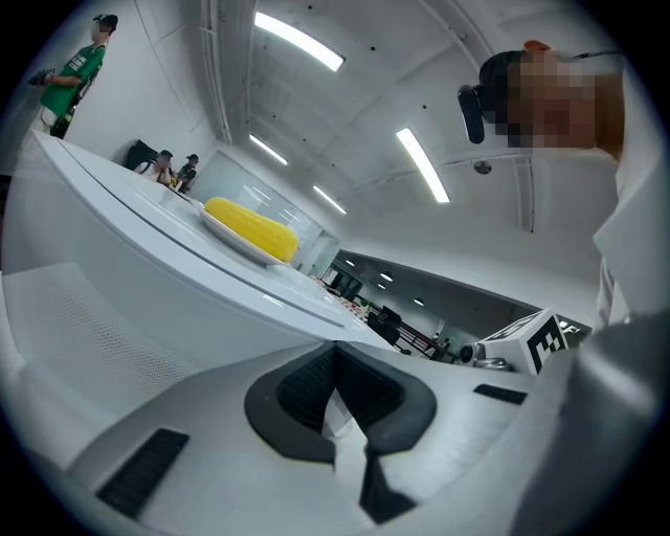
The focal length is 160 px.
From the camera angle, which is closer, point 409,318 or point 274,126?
point 274,126

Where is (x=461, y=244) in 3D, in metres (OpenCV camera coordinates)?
(2.551, -0.393, 2.637)

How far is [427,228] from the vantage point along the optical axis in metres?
3.363

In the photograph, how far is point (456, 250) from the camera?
2669 mm

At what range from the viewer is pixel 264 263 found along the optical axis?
189 mm

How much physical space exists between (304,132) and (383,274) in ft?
17.108

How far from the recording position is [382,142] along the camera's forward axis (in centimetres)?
258.5

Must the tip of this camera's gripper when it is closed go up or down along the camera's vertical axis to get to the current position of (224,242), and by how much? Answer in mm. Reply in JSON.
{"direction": "up", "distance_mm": 79}

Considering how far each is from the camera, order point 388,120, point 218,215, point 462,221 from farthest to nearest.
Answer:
point 462,221 → point 388,120 → point 218,215

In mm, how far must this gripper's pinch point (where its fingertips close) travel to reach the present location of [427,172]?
2324

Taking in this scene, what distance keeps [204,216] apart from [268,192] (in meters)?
5.307

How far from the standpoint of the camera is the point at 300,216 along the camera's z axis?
16.789 ft

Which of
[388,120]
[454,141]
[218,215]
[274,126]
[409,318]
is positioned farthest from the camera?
[409,318]

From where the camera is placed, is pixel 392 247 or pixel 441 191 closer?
pixel 441 191

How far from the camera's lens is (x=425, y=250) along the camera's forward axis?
3.216 meters

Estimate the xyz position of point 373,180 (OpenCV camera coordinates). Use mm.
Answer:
(1062, -2229, 3850)

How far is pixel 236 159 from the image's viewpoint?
3928 mm

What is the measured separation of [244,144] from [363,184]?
4037 mm

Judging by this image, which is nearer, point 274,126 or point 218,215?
point 218,215

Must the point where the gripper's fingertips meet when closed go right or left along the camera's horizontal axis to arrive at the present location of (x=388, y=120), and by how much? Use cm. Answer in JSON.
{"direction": "right", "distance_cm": 93.8}

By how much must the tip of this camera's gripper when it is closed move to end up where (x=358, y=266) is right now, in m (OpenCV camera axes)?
(0.925, 0.033, 5.670)

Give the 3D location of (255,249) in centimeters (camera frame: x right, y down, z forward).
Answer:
(-8.6, -1.6, 16.5)

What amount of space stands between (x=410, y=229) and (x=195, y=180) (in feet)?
20.414

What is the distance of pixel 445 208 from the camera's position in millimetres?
3023

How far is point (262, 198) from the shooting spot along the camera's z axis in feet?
14.823

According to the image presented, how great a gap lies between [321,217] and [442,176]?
3799mm

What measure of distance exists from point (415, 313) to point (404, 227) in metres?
4.530
